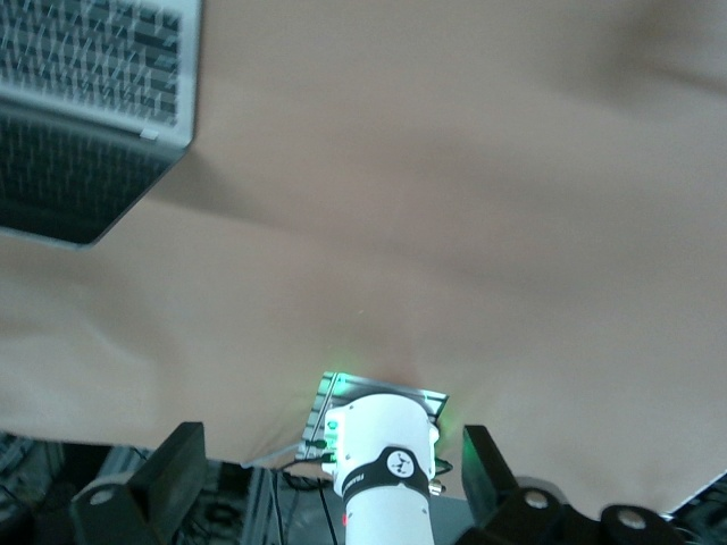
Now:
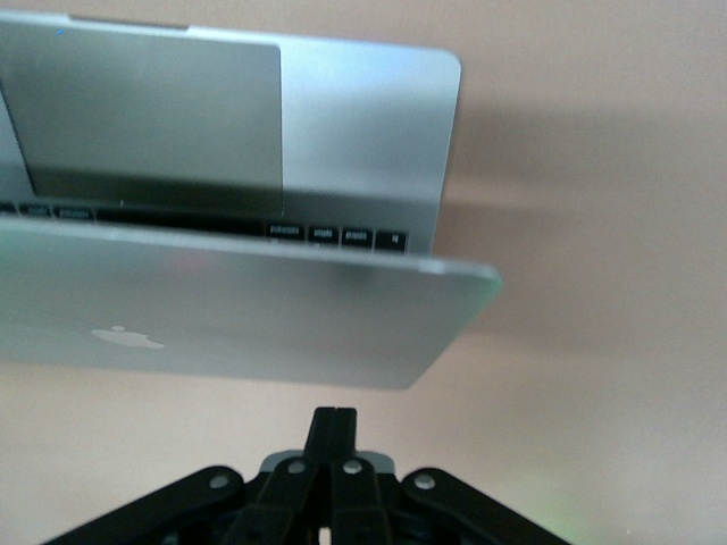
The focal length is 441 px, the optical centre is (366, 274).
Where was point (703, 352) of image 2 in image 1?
[387, 151]
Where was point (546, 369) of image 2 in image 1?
[287, 148]
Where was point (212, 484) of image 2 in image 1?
on the gripper
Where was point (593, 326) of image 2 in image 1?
[313, 116]
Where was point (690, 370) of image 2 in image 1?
[380, 165]
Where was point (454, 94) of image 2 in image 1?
out of view
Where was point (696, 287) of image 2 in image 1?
[374, 97]
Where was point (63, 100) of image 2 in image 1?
out of view
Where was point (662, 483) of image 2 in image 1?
[377, 264]
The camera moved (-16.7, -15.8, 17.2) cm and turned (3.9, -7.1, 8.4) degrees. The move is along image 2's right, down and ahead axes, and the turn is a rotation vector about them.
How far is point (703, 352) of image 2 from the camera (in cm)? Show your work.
In image 1: (387, 151)
Lens distortion: small
With the camera's turn undone = (387, 151) rotated by (-3.9, 7.1, -8.4) degrees = (425, 176)
Parallax in x = 425 - 703 = -278 px
Pixels from centre = 425 - 366 = 59 px
Depth = (focal length × move right - pixels from centre × move ahead) / parallax = (441 × (-16.7) - 59 × 17.2) / (-278) = (-7364.7 - 1014.8) / (-278) = -8379.5 / (-278) = 30.1 cm
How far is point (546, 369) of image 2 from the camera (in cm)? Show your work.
In image 1: (287, 148)
Lens distortion: small
With the camera's turn undone = (287, 148) rotated by (-3.9, 7.1, -8.4) degrees = (328, 190)
Parallax in x = 328 - 546 = -218 px
Pixels from centre = 328 - 366 = -38 px
Depth = (focal length × move right - pixels from centre × move ahead) / parallax = (441 × (-16.7) - (-38) × 17.2) / (-218) = (-7364.7 - (-653.6)) / (-218) = -6711.1 / (-218) = 30.8 cm
